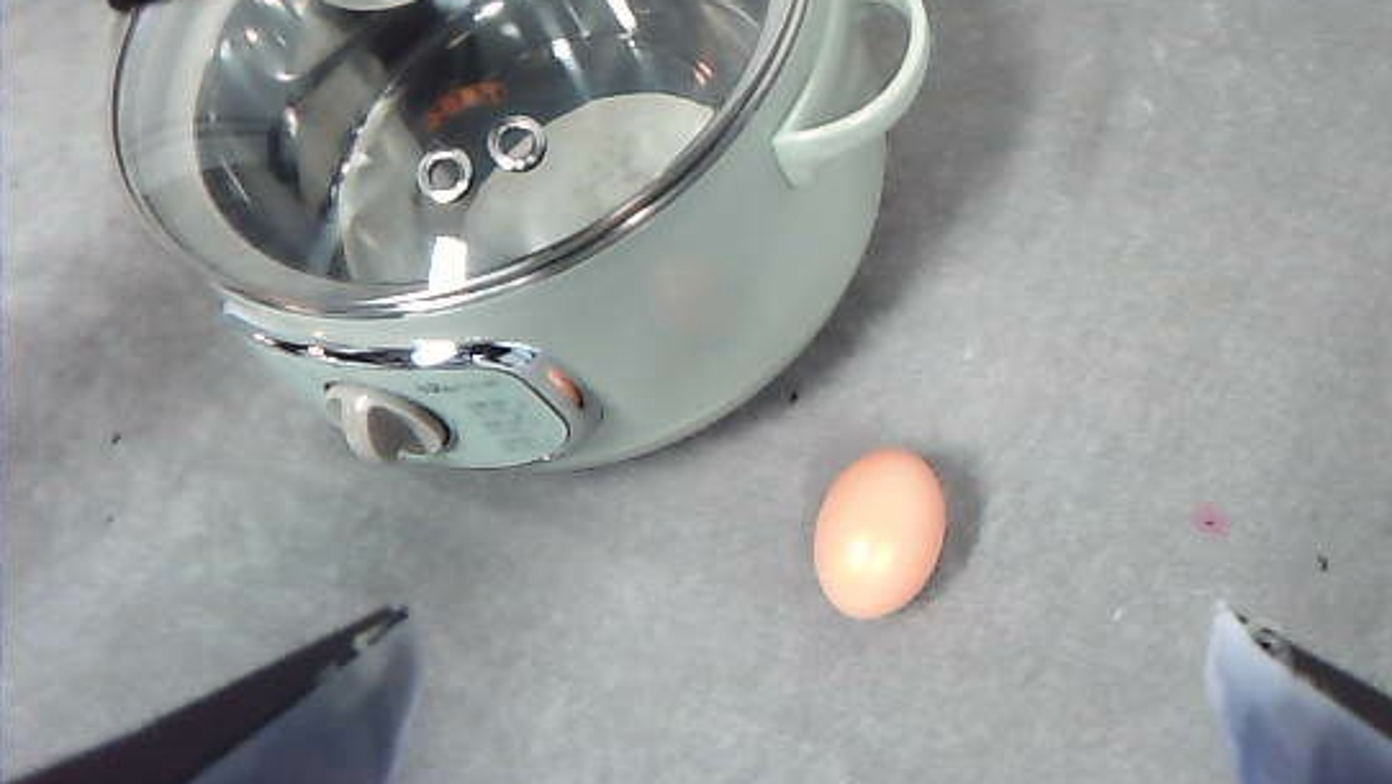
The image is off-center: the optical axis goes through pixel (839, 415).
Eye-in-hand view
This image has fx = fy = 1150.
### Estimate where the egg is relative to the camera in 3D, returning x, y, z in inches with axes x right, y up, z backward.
0.5, -1.5, -14.9

